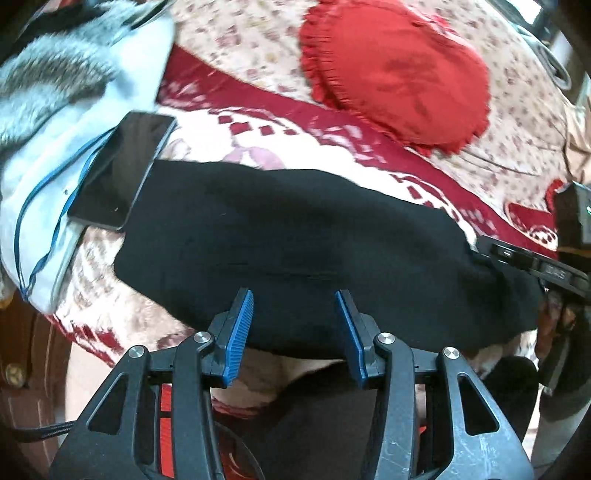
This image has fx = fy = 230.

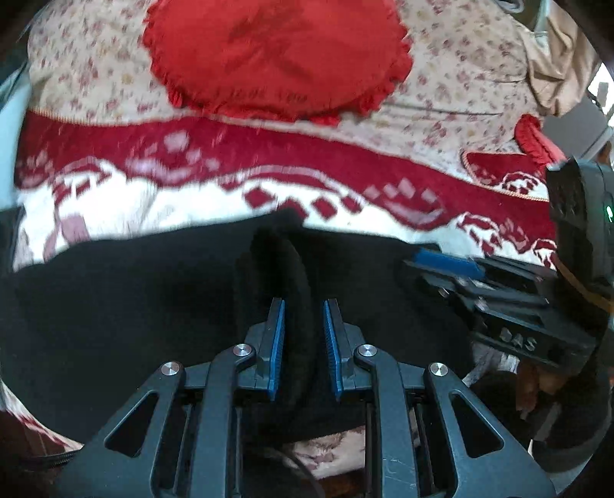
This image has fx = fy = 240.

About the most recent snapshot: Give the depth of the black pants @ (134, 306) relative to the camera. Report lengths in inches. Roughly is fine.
4 inches.

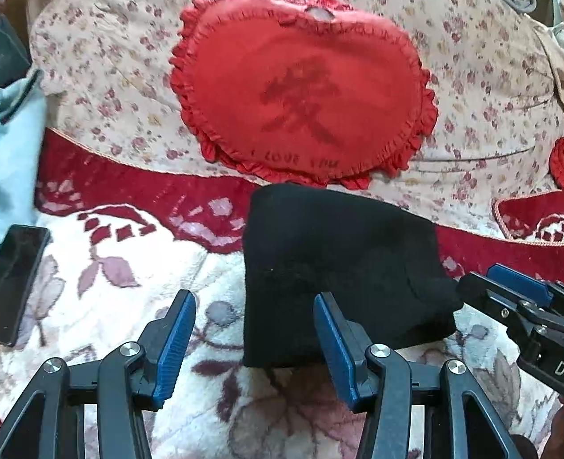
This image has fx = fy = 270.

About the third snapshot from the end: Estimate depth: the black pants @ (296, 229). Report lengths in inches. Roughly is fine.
6 inches.

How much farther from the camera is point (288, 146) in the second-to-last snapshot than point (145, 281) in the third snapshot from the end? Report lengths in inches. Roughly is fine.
5 inches.

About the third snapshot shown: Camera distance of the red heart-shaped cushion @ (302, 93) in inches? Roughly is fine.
14 inches.

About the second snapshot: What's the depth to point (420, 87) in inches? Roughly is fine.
14 inches.

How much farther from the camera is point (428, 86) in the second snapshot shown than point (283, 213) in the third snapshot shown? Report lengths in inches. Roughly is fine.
5 inches.

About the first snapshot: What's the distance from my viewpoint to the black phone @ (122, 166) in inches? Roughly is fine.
7 inches.

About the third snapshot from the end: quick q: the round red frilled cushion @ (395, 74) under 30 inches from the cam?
Yes.

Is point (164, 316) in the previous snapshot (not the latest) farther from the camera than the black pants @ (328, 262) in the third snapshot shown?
No.

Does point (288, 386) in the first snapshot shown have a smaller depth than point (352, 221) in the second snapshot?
Yes.

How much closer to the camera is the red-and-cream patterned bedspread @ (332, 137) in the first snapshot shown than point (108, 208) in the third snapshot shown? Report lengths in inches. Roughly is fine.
2 inches.

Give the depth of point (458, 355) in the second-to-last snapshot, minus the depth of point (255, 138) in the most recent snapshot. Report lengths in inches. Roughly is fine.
-10 inches.

